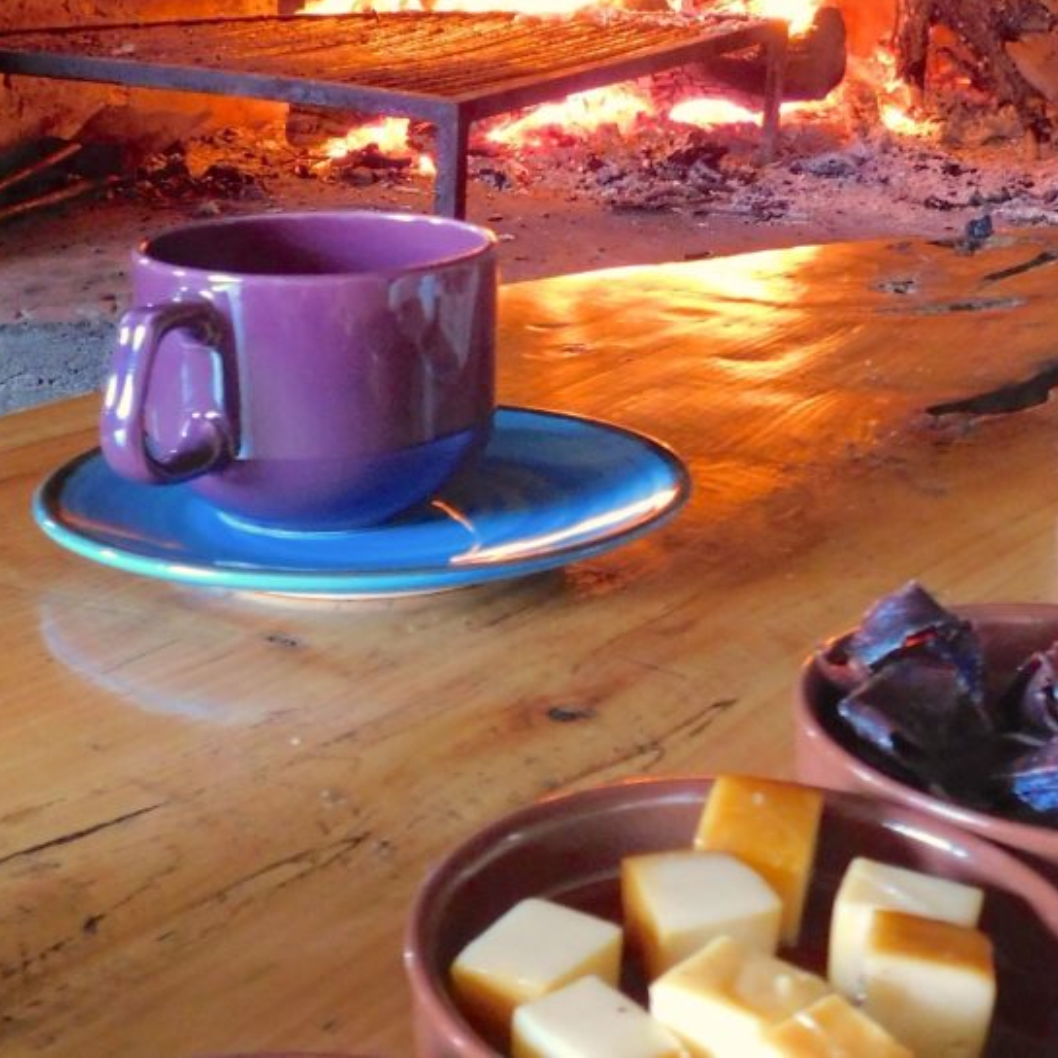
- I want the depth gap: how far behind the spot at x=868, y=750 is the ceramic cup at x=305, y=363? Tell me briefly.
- It's 111 mm farther away.
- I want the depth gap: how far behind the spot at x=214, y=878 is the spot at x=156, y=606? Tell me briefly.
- It's 117 mm farther away.
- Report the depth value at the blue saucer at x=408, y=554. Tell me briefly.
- 660 mm or so.
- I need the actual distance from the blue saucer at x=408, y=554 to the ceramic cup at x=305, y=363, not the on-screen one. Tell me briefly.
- ~53 mm
